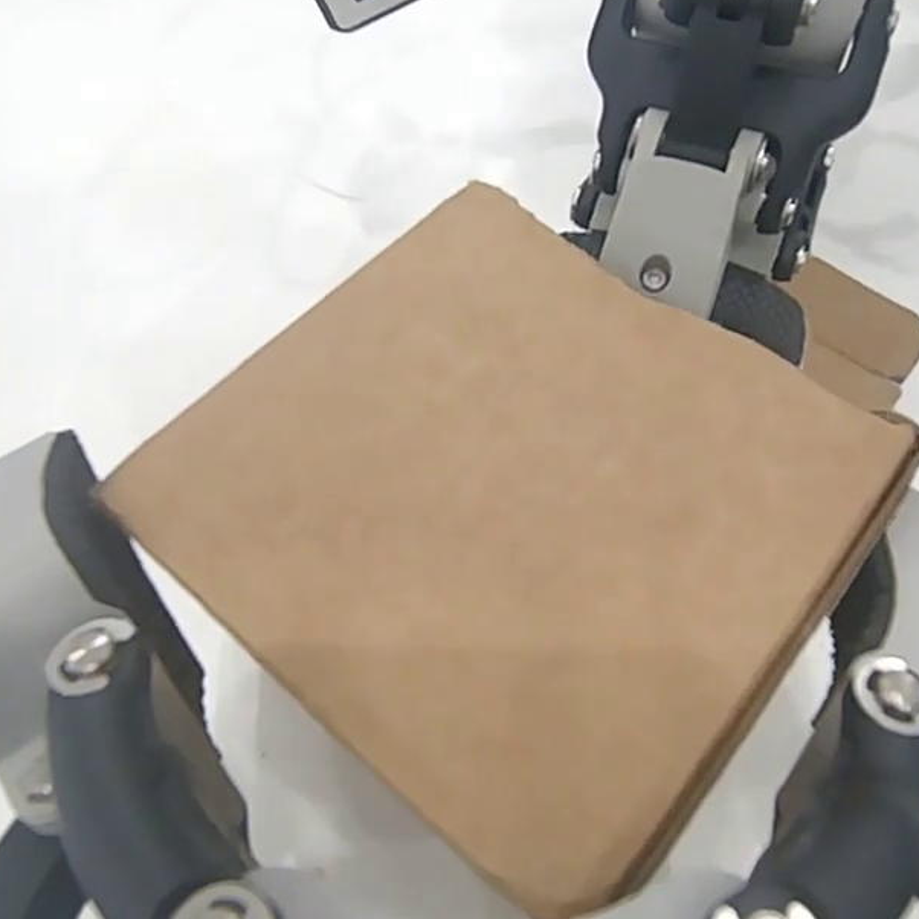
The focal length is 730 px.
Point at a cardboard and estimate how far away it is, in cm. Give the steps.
Location: (535, 528)
Opposite edges: (357, 273), (782, 675)
Size in the image = √((782 - 357)² + (675 - 273)²) = 585 px
Real size ≈ 8.3 cm
Depth = focal length · real size / size in the image = 730 · 8.3 / 585 = 10.4 cm
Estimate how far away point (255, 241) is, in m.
0.232
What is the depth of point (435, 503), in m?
0.094
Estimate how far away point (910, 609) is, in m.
0.092
